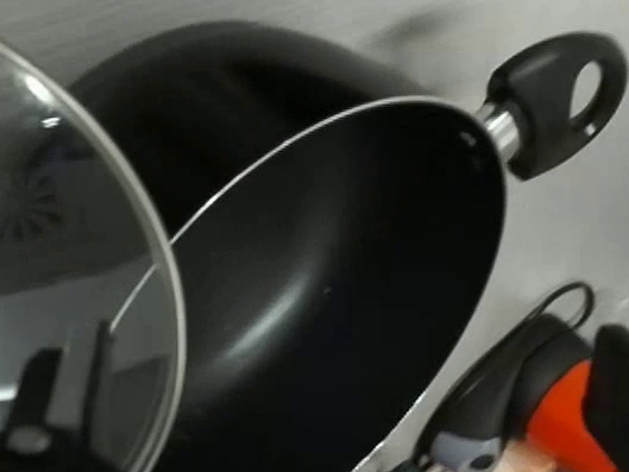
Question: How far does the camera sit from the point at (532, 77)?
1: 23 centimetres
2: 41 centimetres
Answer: 2

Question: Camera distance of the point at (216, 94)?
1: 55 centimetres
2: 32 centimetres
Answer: 2

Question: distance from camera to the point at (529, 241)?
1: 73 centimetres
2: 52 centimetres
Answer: 1

